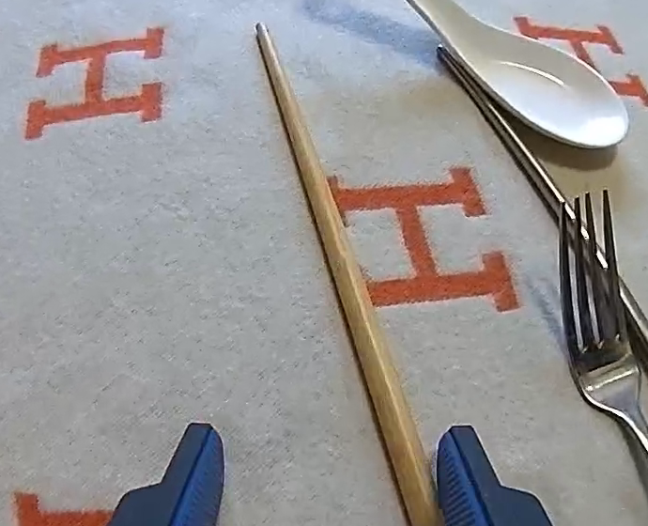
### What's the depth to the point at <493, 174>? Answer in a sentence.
That's 6 inches.

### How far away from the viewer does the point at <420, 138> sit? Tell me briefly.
Somewhere near 7 inches.

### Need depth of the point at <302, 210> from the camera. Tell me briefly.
Estimated at 6 inches.

